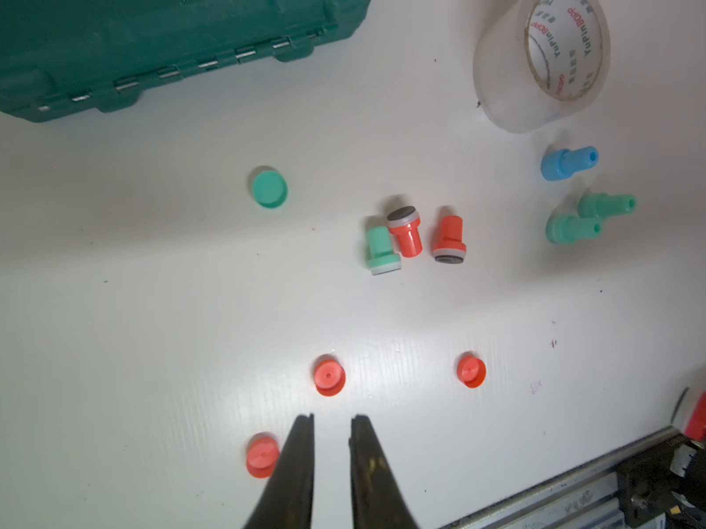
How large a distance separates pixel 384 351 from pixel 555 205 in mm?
221

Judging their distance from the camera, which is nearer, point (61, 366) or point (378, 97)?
point (61, 366)

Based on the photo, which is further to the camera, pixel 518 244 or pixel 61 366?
pixel 518 244

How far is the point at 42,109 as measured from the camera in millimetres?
156

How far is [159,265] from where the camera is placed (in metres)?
0.200

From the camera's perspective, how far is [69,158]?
180 millimetres

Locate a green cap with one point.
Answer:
(269,188)

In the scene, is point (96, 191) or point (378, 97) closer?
point (96, 191)

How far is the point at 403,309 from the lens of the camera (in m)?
0.263

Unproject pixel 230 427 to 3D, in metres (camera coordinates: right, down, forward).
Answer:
(-0.094, 0.118, 0.221)

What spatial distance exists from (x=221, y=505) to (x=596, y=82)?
1.432 feet

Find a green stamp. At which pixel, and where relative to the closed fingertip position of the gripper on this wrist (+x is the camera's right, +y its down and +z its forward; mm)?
[382, 249], offset (29, -61, 140)

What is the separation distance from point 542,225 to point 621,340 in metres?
0.166

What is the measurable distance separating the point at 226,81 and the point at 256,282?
13.9cm

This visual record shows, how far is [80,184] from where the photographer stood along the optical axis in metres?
0.183

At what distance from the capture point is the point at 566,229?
0.291 m

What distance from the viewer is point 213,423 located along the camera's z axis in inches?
8.55

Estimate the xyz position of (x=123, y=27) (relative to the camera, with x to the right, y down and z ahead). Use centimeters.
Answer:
(-11.9, -11.5, 14.4)

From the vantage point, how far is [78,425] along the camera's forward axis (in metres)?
0.189
